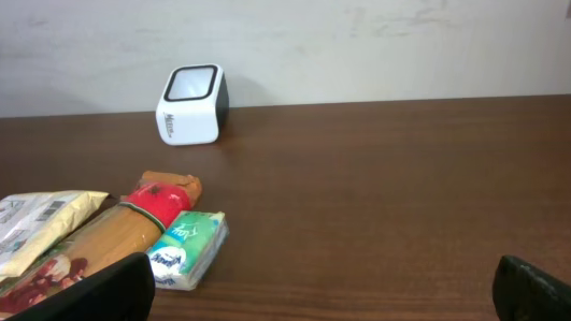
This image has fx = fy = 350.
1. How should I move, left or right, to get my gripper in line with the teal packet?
Left
